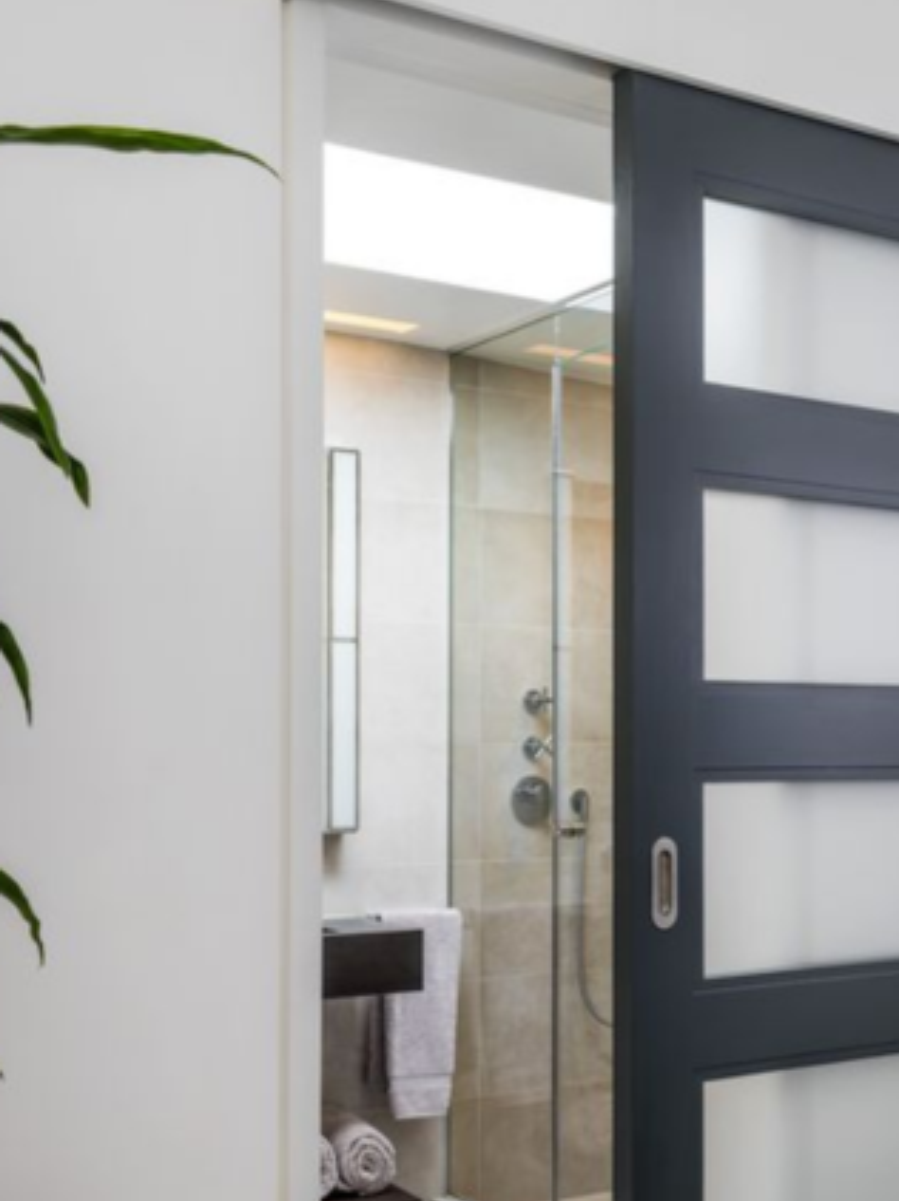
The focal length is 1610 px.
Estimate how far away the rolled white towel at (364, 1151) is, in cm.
395.7
